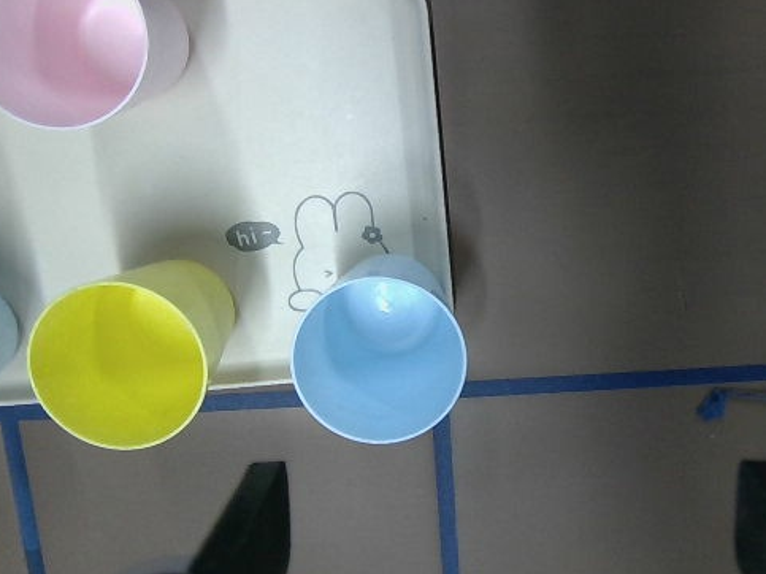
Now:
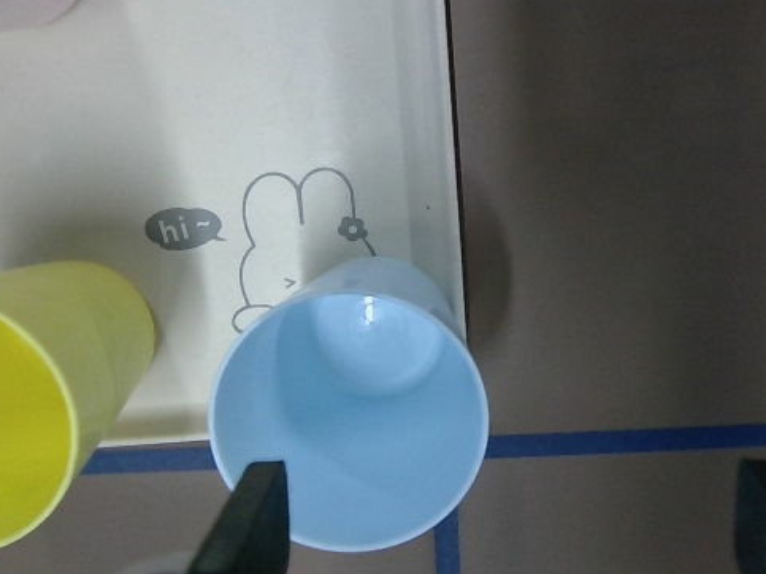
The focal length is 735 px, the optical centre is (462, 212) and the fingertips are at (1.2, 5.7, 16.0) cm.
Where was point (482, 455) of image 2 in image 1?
[462, 386]
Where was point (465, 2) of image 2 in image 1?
[448, 74]
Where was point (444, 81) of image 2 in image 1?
[435, 130]
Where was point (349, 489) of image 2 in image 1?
[377, 409]
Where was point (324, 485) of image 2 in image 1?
[360, 407]
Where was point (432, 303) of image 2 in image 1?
[429, 285]
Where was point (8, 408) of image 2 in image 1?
[141, 362]
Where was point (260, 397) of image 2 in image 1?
[318, 353]
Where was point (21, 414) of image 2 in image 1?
[150, 366]
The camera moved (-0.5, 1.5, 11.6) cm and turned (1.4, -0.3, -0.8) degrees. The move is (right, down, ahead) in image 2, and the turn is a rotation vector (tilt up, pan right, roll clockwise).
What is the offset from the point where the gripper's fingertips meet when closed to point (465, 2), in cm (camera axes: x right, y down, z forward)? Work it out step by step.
Same point in image 1: (448, 74)
Lens distortion: small
With the camera's turn undone = (448, 74) rotated by (-1.4, 0.3, 0.8) degrees = (454, 92)
Parallax in y = 92 - 2 = 90 px
Pixels from centre = 92 - 212 = -120 px
Depth = (focal length × move down - pixels from centre × move ahead) / parallax = (735 × 1.5 - (-120) × 11.6) / 90 = (1102.5 - (-1392)) / 90 = 2494.5 / 90 = 27.7 cm
Right of the camera = (x - centre x) × depth / focal length = (465 - 462) × 27.7 / 735 = 0.1 cm
Down from the camera = (y - centre y) × depth / focal length = (2 - 212) × 27.7 / 735 = -7.9 cm
From the fingertips = (right, down, depth) - fingertips = (0.1, -7.9, 27.7) - (1.2, 5.7, 16.0) = (-1.1, -13.6, 11.7) cm
Would the fingertips close on that exact spot? no
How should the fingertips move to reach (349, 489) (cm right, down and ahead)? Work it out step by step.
Same point in image 1: (377, 409)
Lens distortion: small
With the camera's turn undone = (377, 409) rotated by (-1.4, 0.3, 0.8) degrees = (377, 427)
Parallax in y = 427 - 489 = -62 px
Pixels from centre = 427 - 212 = 215 px
Depth = (focal length × move down - pixels from centre × move ahead) / parallax = (735 × 1.5 - 215 × 11.6) / (-62) = (1102.5 - 2494) / (-62) = -1391.5 / (-62) = 22.4 cm
Right of the camera = (x - centre x) × depth / focal length = (349 - 462) × 22.4 / 735 = -3.4 cm
Down from the camera = (y - centre y) × depth / focal length = (489 - 212) × 22.4 / 735 = 8.4 cm
From the fingertips = (right, down, depth) - fingertips = (-3.4, 8.4, 22.4) - (1.2, 5.7, 16.0) = (-4.6, 2.7, 6.4) cm
Would the fingertips close on that exact spot? no
